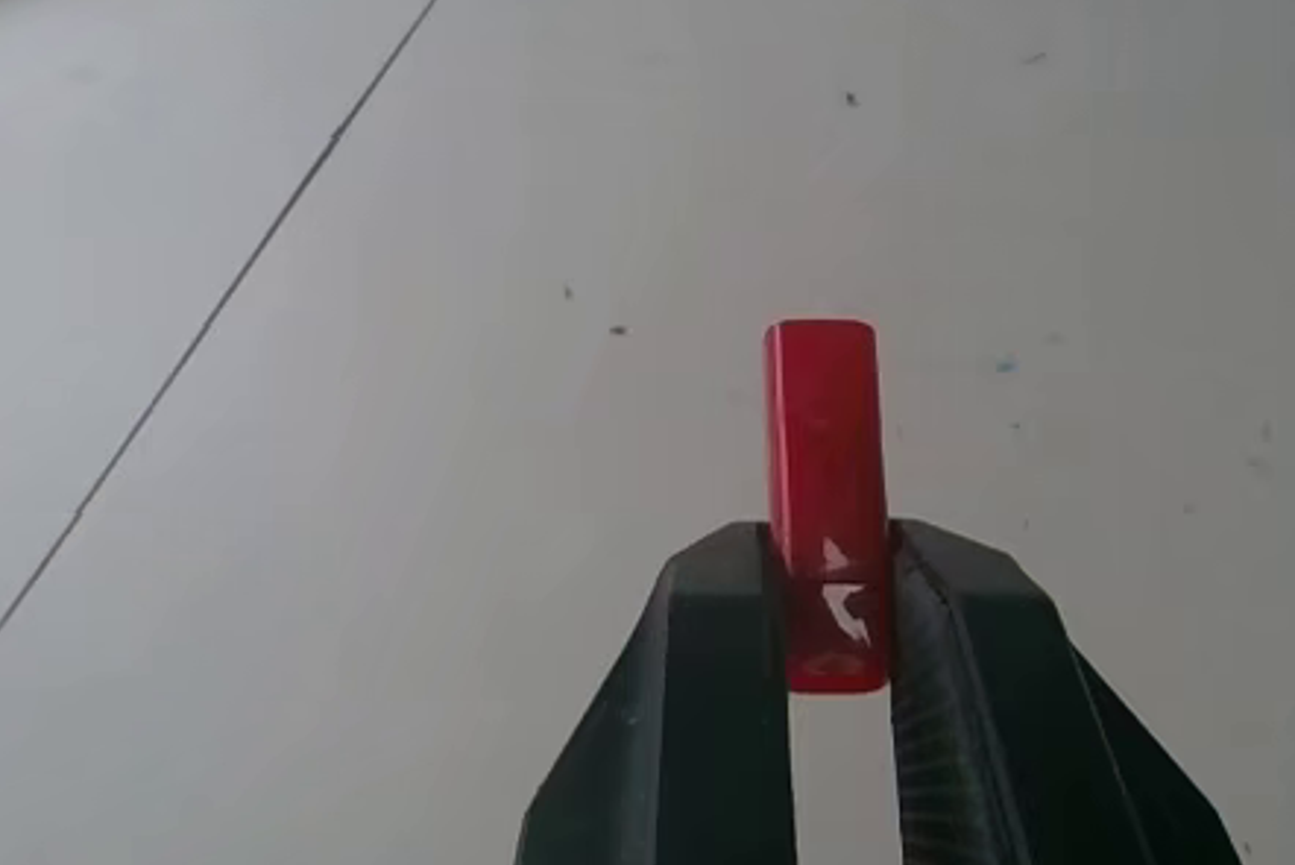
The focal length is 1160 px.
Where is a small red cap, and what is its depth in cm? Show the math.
Pixel: (827, 494)
Edges: (822, 319), (834, 692)
Apparent size = √((834 − 822)² + (692 − 319)²) = 373 px
Physical size ≈ 3.4 cm
Distance from the camera = focal length × physical size ÷ apparent size = 1160 × 3.4 ÷ 373 = 10.6 cm
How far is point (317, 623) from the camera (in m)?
0.208
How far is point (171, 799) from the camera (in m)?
0.194
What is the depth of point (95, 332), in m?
0.289
